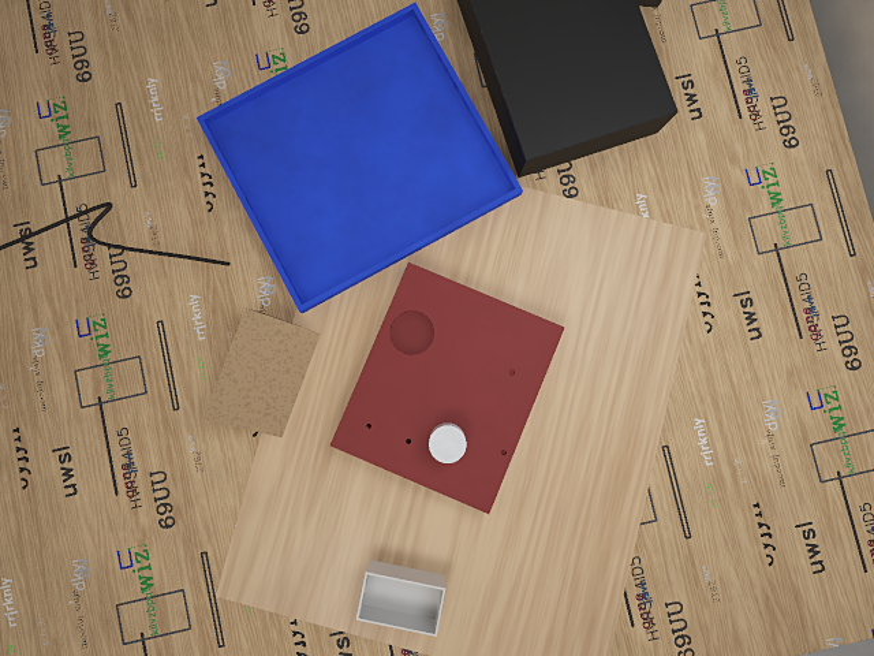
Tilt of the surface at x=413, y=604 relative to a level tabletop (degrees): 0 degrees
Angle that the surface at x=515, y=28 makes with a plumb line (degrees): 90 degrees
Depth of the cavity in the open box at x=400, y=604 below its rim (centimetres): 2.5 cm
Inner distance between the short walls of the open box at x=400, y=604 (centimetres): 7.5 cm
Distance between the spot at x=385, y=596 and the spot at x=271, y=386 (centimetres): 24.5 cm
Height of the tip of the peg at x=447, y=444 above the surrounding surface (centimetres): 1.9 cm
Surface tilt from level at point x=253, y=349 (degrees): 25 degrees
